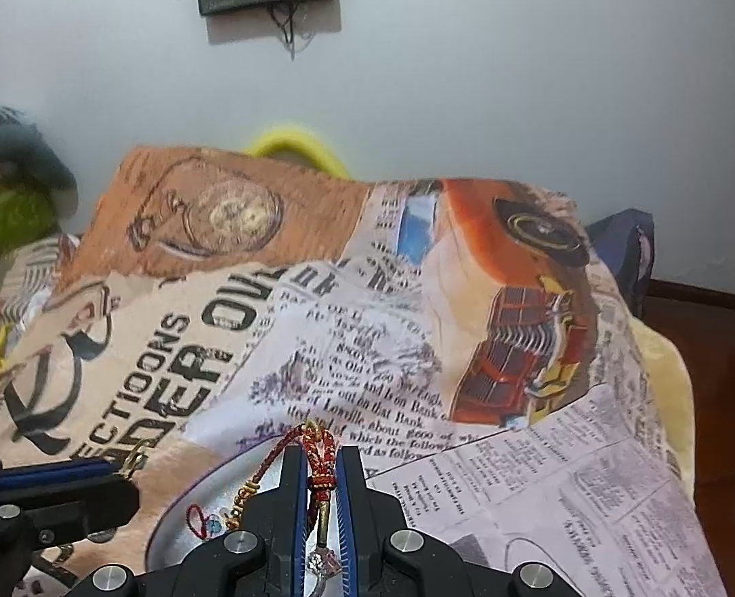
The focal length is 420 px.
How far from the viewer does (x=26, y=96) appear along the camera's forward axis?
3.646 feet

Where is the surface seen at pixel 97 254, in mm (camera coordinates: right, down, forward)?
(-360, -72, 482)

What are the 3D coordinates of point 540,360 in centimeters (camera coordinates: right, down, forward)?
(13.6, 4.4, 30.6)

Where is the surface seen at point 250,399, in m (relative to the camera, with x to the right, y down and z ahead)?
(-0.067, 0.057, 0.229)

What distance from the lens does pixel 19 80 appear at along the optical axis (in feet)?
3.501

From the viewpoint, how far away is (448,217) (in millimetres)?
588

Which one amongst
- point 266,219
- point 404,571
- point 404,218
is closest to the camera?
point 404,571

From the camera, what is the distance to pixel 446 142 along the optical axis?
1255 millimetres

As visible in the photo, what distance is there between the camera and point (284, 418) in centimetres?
22.3

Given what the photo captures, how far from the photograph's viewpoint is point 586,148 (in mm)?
1206

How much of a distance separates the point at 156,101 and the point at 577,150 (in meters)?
1.406

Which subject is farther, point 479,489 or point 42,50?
point 42,50

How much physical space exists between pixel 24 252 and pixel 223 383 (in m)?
1.017

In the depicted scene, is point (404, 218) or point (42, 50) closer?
point (404, 218)

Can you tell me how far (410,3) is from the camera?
40.04 inches

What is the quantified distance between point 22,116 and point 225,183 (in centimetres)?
139.8

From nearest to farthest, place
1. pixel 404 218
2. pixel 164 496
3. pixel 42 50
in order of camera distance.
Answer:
pixel 164 496 → pixel 404 218 → pixel 42 50

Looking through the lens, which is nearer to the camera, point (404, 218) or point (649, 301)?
point (404, 218)

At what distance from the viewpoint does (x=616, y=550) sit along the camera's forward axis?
154 millimetres

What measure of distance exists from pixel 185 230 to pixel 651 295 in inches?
67.68

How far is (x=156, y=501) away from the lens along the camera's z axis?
0.180 metres

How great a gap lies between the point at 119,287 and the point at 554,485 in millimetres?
458

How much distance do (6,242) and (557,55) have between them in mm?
1975
